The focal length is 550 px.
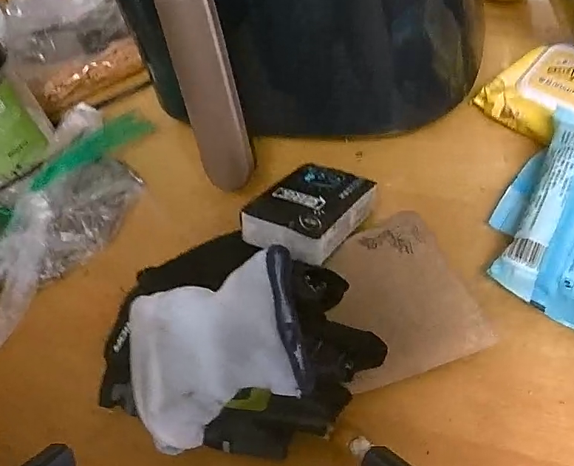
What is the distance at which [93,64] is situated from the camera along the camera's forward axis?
19.50 inches

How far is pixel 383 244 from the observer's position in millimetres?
289

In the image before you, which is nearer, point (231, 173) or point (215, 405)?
point (215, 405)

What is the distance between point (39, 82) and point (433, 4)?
38.0 cm

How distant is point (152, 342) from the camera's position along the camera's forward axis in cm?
23.6

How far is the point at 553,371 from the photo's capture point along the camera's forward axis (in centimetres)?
24.0

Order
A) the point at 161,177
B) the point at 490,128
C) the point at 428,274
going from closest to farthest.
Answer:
the point at 428,274 < the point at 490,128 < the point at 161,177

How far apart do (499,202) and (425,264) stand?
0.075 meters

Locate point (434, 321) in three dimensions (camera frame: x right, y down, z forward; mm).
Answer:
(72, 41, 261)

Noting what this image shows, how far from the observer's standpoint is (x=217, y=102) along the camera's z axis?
0.962 ft

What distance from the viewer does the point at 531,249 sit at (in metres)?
0.261

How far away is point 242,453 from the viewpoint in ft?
0.788

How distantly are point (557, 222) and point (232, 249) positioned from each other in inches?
6.83

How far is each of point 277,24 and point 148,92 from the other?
0.728ft

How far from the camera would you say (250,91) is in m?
0.343

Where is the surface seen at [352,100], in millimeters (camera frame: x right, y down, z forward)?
(41, -82, 337)

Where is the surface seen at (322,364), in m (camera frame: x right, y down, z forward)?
(0.016, 0.057, 0.237)

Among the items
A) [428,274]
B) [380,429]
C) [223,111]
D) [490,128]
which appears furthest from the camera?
[490,128]

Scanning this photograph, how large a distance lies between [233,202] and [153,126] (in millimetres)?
129

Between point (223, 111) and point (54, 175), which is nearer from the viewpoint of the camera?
point (223, 111)

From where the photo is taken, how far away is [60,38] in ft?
1.781

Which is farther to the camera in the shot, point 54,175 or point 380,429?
point 54,175

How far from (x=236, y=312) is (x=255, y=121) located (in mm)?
170
